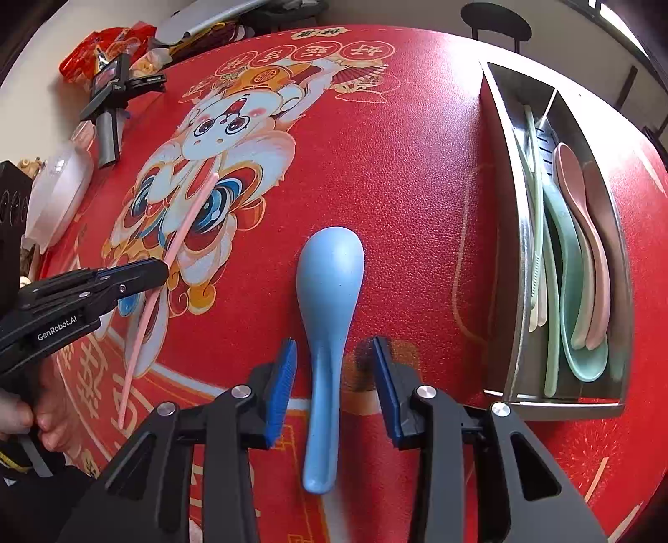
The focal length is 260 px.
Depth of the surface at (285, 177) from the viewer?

18 centimetres

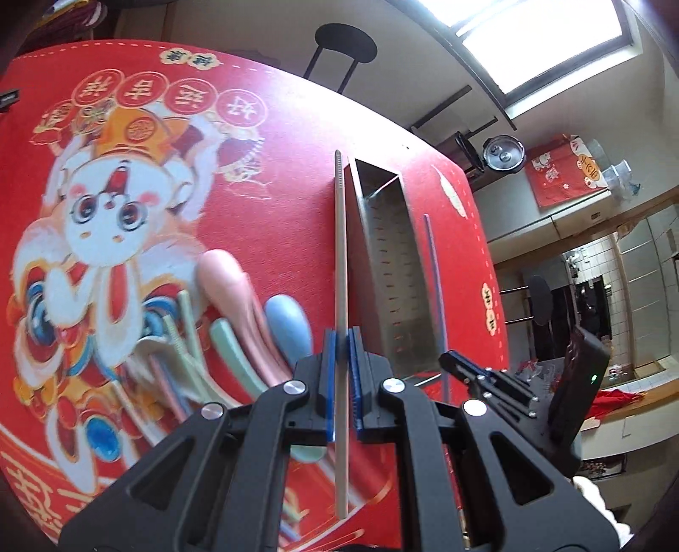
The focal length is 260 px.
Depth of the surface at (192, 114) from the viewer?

23 centimetres

